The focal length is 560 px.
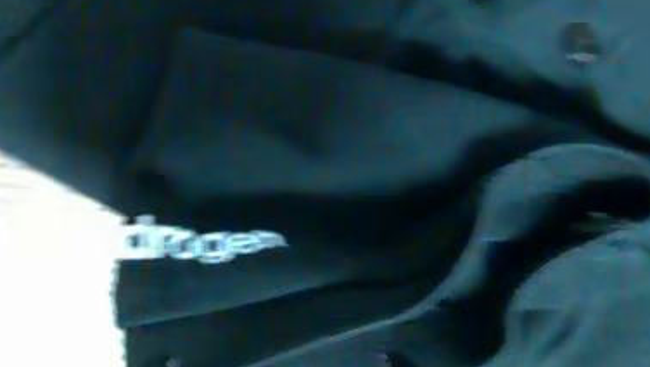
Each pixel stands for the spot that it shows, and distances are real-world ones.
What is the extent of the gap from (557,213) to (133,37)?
117 millimetres

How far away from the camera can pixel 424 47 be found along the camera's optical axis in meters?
0.154

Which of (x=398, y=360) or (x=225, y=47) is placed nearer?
(x=398, y=360)

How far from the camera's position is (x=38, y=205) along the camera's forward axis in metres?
0.146

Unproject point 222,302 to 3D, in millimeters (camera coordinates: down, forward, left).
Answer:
(26, 121, 23)

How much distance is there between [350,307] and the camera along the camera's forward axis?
13.1cm

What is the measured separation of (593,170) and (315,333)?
3.25 inches

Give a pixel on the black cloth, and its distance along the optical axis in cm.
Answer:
(415,130), 13.9 cm

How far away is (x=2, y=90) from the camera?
0.115m

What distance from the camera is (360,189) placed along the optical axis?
138 millimetres

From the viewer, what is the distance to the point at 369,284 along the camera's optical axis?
0.134 metres

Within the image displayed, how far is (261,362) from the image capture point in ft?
0.404

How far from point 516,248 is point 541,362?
0.053 m

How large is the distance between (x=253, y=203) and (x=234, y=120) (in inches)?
0.76

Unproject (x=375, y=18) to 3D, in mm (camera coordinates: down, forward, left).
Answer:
(-43, 147, -13)

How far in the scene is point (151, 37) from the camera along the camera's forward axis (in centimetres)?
12.3

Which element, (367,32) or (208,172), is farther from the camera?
(367,32)

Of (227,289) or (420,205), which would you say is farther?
(420,205)
